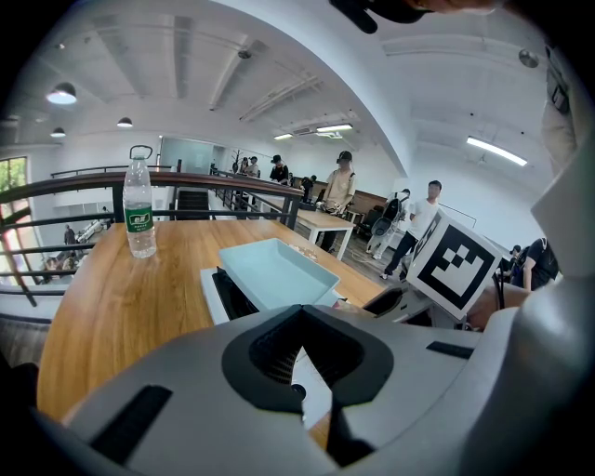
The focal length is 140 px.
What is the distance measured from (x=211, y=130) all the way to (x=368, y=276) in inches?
273.89

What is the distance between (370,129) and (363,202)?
2857 mm

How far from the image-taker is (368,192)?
4064mm

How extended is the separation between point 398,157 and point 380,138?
73.7cm

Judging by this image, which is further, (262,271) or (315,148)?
(315,148)

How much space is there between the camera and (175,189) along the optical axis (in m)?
3.79

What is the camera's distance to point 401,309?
11.8 centimetres

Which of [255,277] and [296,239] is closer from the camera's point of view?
[255,277]

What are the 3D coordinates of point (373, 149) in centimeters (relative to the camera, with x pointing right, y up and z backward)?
(240.2, 282.1, -377.5)

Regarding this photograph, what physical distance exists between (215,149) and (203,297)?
720.8cm

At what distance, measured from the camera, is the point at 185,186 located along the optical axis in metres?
0.65

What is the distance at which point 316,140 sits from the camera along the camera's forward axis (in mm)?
5129

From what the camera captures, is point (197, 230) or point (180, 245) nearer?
point (180, 245)

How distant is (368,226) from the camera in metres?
3.98

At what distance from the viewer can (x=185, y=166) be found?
4.68 meters

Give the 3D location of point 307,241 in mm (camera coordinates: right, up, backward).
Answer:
(50, -25, -794)

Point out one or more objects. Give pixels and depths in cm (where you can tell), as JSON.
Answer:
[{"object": "clear water bottle", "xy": [139, 209]}, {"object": "pan", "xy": [275, 270], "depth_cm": 30.8}]

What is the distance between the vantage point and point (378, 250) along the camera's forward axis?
2.83 m
